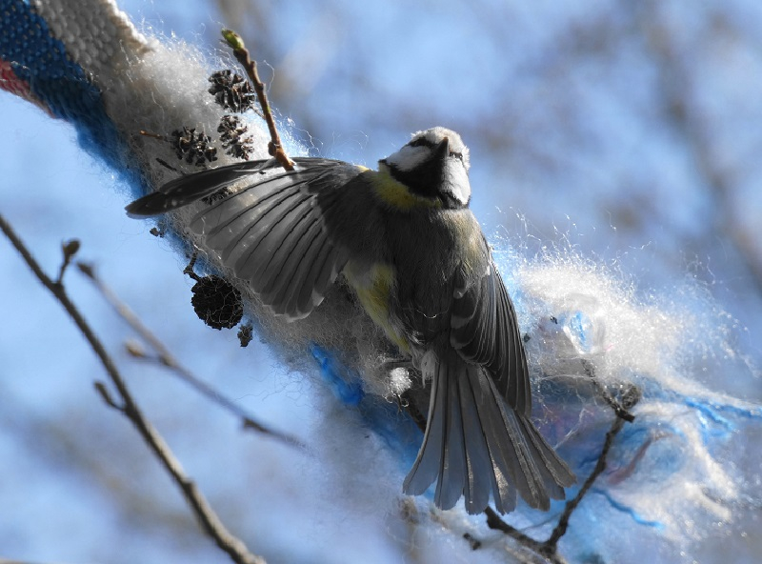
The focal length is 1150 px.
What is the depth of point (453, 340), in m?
0.31
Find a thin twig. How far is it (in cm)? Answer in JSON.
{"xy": [176, 365], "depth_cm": 33.7}
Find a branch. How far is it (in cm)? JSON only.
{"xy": [260, 95], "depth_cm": 27.4}
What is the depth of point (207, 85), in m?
0.30
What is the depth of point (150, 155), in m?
0.30
